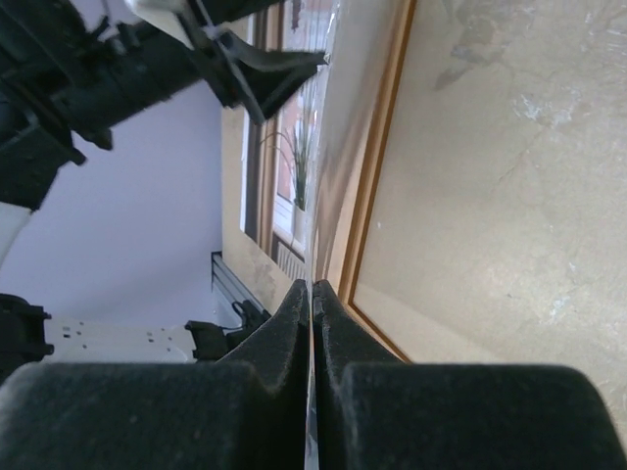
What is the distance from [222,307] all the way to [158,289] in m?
0.141

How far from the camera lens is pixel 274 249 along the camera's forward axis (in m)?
0.646

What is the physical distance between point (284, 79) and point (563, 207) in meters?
0.222

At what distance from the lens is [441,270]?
1.189 feet

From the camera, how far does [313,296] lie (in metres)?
0.120

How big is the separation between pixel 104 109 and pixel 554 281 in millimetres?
340

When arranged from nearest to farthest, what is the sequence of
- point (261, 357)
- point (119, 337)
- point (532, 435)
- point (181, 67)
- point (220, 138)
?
point (532, 435)
point (261, 357)
point (181, 67)
point (119, 337)
point (220, 138)

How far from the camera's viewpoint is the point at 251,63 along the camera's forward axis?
30.1 centimetres

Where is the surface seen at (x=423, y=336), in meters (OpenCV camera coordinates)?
(0.101, 0.093, 0.389)

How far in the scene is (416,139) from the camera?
369mm

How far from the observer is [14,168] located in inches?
12.24

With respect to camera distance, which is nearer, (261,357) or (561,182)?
(261,357)

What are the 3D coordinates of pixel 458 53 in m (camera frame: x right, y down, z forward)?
(0.109, -0.137, 0.321)

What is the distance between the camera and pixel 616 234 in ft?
0.793

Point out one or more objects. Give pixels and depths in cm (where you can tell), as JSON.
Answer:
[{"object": "thin clear pane", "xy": [329, 117]}, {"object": "frame rail", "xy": [379, 157], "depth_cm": 40.9}]

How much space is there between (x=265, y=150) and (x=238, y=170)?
12.9cm

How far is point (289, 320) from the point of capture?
0.329 feet

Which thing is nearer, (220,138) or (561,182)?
(561,182)
